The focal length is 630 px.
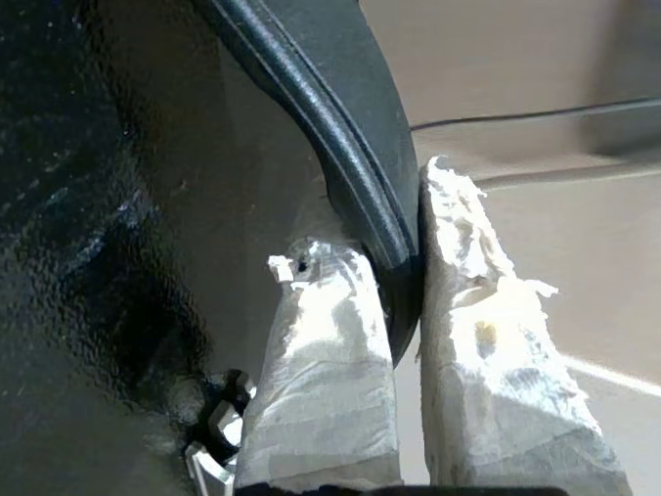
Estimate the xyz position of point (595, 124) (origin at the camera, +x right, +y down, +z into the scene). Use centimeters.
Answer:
(13.4, -6.3, 31.5)

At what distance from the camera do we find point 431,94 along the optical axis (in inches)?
13.30

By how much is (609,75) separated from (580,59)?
16mm

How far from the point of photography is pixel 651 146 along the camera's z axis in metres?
0.311

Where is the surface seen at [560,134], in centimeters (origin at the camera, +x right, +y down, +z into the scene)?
(12.0, -6.0, 32.7)

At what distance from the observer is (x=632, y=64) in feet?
0.916

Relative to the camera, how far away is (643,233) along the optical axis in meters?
0.358

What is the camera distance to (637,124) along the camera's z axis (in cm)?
30.5

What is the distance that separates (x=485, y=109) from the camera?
0.332 m

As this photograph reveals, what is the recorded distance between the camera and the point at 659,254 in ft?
1.200

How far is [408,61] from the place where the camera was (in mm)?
326

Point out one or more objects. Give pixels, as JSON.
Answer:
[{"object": "black handle", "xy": [305, 65]}]
